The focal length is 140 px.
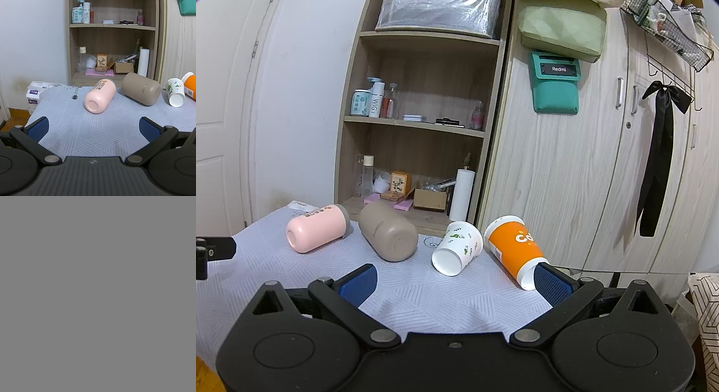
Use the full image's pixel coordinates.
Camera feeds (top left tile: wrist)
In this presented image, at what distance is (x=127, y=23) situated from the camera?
0.765 meters

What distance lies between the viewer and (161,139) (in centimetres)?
7.8

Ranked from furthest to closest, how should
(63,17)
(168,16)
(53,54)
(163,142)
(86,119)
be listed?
(53,54)
(63,17)
(168,16)
(86,119)
(163,142)

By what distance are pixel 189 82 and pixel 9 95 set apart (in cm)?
152.9

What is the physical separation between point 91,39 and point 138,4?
42.7cm

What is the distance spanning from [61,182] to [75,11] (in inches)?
29.89

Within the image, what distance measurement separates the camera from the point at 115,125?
0.322 m

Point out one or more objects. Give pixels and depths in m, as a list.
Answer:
- pale patterned tablecloth [90,129]: 0.306 m
- taupe cup [142,89]: 0.374 m
- pink cup [100,96]: 0.341 m

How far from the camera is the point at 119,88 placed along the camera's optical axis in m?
0.496

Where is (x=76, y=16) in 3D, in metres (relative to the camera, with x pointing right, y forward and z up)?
(-0.108, 0.640, 0.421)

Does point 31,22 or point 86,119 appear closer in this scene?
point 86,119

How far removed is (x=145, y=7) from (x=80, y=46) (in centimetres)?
52.3

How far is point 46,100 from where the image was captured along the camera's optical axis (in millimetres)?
411

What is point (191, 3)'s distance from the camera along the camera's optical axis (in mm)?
464

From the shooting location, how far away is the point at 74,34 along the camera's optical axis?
77.1 centimetres

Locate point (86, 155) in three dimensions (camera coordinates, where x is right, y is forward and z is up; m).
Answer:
(-0.020, 0.241, -0.104)

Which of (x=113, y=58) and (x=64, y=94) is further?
(x=113, y=58)

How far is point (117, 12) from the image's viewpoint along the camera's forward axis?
2.748 feet
